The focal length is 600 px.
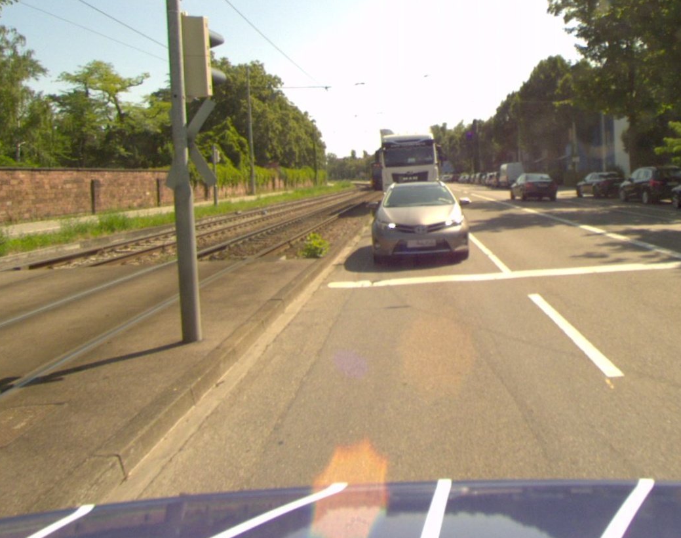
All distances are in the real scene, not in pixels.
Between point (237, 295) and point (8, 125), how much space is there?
44709mm

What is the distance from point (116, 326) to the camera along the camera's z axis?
7431mm

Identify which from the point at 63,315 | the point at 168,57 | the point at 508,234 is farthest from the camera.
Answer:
the point at 508,234

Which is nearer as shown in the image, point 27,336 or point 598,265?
point 27,336

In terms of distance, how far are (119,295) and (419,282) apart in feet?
14.3

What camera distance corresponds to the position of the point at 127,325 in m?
7.46

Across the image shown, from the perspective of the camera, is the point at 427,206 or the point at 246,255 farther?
the point at 246,255

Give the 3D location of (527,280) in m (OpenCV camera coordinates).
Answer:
(2.90, 0.19, 8.79)

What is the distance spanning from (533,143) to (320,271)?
2542 inches

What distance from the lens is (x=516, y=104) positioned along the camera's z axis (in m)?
69.0

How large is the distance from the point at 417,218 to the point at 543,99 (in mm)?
52907

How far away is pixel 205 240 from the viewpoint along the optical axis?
18.3 meters

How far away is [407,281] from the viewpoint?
9.57 meters

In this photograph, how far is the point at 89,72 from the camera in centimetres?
6162

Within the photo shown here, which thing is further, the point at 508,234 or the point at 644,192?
the point at 644,192

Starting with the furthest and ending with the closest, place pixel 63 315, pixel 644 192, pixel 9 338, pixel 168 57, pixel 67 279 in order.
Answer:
pixel 644 192 → pixel 67 279 → pixel 63 315 → pixel 9 338 → pixel 168 57

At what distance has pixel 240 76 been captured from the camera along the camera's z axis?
232 feet

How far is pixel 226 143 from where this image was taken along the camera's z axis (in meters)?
51.5

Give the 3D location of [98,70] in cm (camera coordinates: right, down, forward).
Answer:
(-2310, -1990, 6204)

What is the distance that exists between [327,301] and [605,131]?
5132cm

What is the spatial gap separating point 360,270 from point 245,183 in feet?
145

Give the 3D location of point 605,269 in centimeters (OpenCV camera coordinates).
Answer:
(437, 3, 923)

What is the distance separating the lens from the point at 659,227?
1439 cm
